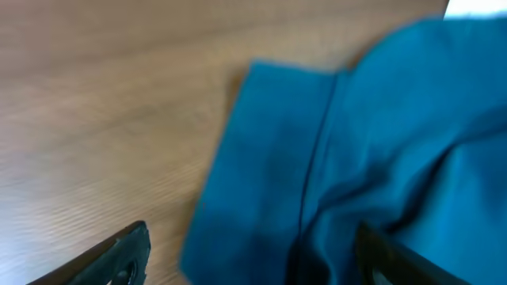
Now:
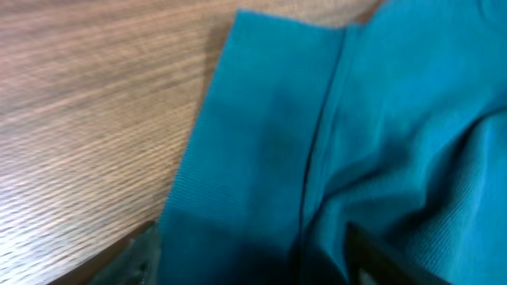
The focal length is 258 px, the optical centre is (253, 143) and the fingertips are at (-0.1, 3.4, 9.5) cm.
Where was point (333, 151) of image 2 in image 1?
[325, 172]
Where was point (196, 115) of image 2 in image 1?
[219, 141]
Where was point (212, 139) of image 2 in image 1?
[230, 159]
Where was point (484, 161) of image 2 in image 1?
[452, 182]
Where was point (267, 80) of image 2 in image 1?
[273, 113]
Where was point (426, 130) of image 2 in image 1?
[404, 155]
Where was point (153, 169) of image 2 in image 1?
[184, 182]
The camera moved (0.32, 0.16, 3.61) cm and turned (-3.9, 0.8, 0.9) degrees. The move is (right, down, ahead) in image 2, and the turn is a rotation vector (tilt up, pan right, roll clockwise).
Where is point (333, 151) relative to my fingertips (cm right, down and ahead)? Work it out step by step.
Same point in image 1: (325, 172)
Lens distortion: small
Corrected for the turn = (325, 172) rotated by (3.9, -0.8, -0.9) degrees = (321, 153)
Shift in x = 321 - 333 = -12 px
Pixels from centre = 321 - 253 = 68 px
Depth = (focal length * move right - pixels from centre * move ahead) / shift = (258 * 0.32 - 68 * 3.61) / (-12) = (82.56 - 245.48) / (-12) = -162.92 / (-12) = 13.6 cm
Right of the camera = (x - centre x) * depth / focal length = (333 - 253) * 13.6 / 258 = 4.2 cm
Down from the camera = (y - centre y) * depth / focal length = (151 - 143) * 13.6 / 258 = 0.4 cm
Offset = (right, down, depth) - fingertips = (4.2, 0.4, 13.6) - (-0.1, 3.4, 9.5) = (4.3, -3.0, 4.1) cm
Between the fingers? no
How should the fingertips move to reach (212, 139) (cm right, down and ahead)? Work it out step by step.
Same point in image 1: (230, 159)
Lens distortion: small
Corrected for the turn = (230, 159) rotated by (3.9, -0.8, -0.9) degrees = (227, 142)
Shift in x = 227 - 212 = 15 px
Pixels from centre = 227 - 253 = -26 px
Depth = (focal length * move right - pixels from centre * move ahead) / shift = (258 * 0.32 - (-26) * 3.61) / 15 = (82.56 - (-93.86)) / 15 = 176.42 / 15 = 11.8 cm
Right of the camera = (x - centre x) * depth / focal length = (212 - 253) * 11.8 / 258 = -1.9 cm
Down from the camera = (y - centre y) * depth / focal length = (139 - 143) * 11.8 / 258 = -0.2 cm
Offset = (right, down, depth) - fingertips = (-1.9, -0.2, 11.8) - (-0.1, 3.4, 9.5) = (-1.8, -3.6, 2.3) cm
Between the fingers? no
